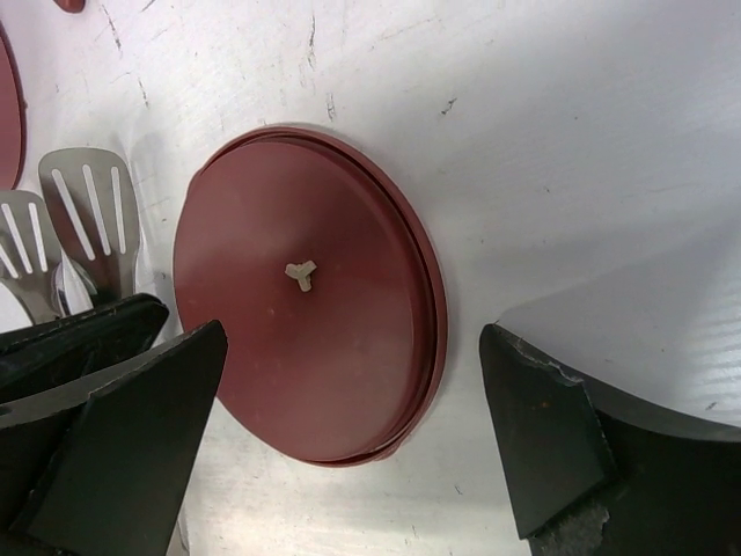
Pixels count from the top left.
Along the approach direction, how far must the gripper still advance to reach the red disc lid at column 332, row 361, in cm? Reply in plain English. Approximately 0.6 centimetres.
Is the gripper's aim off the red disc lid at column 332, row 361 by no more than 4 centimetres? yes
